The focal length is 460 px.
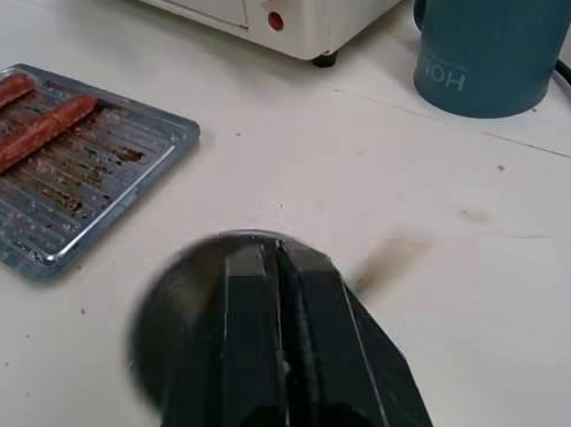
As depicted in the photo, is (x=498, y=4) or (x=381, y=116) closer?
(x=498, y=4)

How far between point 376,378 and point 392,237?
0.199m

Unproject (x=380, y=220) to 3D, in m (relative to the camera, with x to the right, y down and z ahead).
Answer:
(0.053, 0.004, 0.265)

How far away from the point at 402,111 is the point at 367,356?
0.946 ft

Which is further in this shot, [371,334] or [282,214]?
[282,214]

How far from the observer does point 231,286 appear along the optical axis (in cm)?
7.3

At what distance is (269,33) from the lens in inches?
13.10

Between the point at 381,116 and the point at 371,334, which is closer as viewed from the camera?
the point at 371,334

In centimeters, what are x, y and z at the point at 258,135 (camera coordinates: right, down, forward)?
(-2.0, -5.5, 32.5)

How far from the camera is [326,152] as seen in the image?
1.010 ft

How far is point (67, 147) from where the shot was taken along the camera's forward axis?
31.4 cm

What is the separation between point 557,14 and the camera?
27.0 cm

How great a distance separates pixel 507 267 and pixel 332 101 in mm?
170

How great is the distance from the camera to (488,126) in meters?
0.310

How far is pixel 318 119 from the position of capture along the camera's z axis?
33.1cm

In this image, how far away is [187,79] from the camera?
1.258 ft

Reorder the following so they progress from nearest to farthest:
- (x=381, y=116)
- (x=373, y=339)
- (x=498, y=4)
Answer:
(x=373, y=339) < (x=498, y=4) < (x=381, y=116)

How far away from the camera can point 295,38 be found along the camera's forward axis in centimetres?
32.0

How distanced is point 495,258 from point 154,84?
294mm

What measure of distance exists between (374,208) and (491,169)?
7.6cm

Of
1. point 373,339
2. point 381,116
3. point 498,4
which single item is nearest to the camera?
point 373,339

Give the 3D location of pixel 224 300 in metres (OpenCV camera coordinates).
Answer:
(-0.009, 0.013, 0.070)
